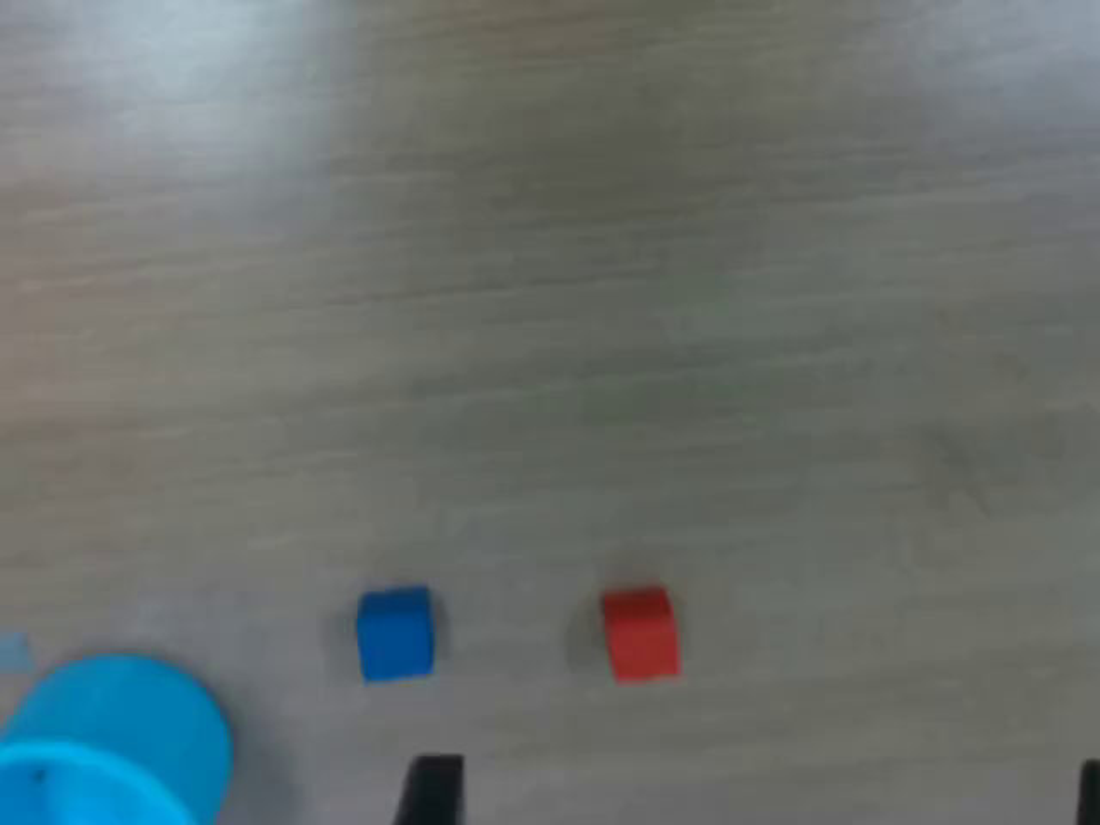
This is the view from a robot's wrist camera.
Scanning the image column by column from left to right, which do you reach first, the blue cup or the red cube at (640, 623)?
The blue cup.
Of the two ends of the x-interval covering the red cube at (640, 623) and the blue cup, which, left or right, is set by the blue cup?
Left.
